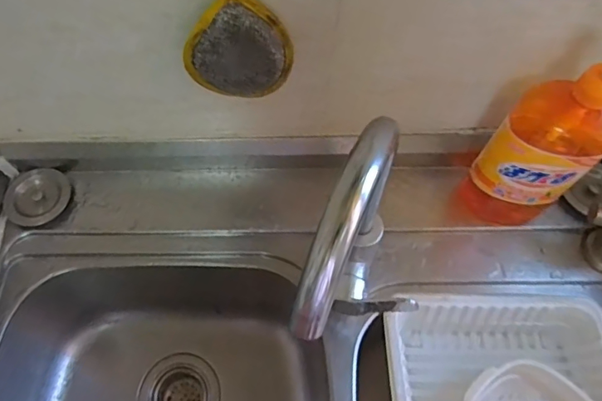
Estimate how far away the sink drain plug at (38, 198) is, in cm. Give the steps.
Endpoints: (4, 199), (71, 199)
Physical size ~ 8.9 cm
Size in pixels = 71 - 4 = 67 px
Focal length ~ 480 px
Distance from the camera = focal length * physical size / size in pixels = 480 * 8.9 / 67 = 63.8 cm
